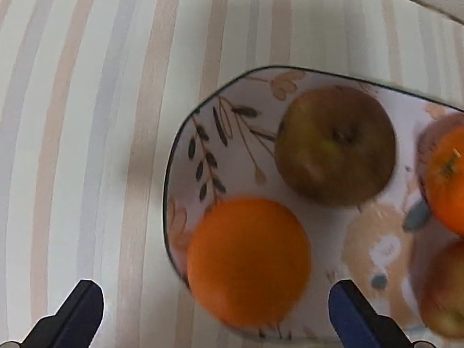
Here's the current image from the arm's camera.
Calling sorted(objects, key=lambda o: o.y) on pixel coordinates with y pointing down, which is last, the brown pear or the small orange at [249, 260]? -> the small orange
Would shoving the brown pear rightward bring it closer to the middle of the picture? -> no
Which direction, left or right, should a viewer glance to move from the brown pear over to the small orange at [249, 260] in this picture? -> left
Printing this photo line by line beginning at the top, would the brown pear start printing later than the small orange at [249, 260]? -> no
